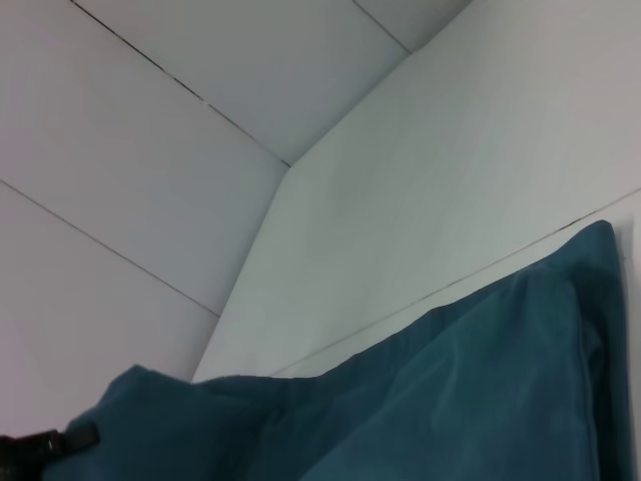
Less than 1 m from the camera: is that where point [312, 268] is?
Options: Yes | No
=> Yes
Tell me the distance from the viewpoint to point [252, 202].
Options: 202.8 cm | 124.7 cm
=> 124.7 cm
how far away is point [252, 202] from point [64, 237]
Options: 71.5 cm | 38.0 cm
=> 38.0 cm
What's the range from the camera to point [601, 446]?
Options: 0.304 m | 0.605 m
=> 0.304 m
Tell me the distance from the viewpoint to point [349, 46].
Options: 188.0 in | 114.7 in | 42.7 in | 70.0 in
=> 42.7 in
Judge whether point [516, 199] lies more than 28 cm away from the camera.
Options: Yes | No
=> Yes
